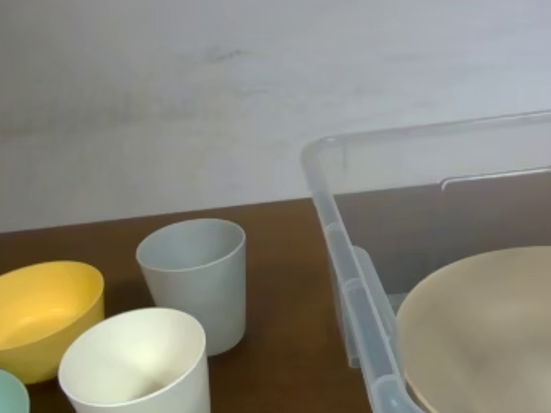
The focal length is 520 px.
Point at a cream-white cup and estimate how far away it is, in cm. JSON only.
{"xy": [134, 365], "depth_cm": 31.0}
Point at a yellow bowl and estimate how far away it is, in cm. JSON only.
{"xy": [15, 322], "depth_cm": 44.5}
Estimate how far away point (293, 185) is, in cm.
61.5
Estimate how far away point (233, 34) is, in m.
0.54
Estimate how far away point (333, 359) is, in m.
0.37
